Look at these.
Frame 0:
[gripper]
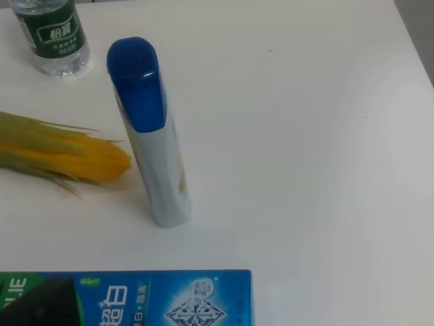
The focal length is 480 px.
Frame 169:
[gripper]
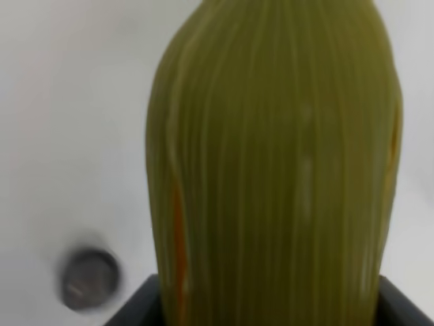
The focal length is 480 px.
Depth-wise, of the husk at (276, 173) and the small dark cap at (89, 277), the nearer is the husk.
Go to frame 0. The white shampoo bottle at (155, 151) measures 3.2 centimetres across.
